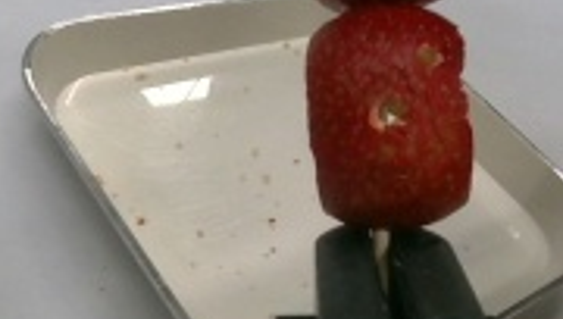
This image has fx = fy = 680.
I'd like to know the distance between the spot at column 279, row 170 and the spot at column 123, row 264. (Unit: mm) 62 mm.
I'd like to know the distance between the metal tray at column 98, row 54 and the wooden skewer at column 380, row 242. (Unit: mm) 157 mm.
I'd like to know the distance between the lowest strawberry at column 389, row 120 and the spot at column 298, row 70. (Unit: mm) 179 mm.
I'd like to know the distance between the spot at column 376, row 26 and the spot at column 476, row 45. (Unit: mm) 252 mm.
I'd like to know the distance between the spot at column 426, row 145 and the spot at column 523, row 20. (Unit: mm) 302 mm.
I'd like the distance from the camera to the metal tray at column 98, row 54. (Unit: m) 0.230 m.
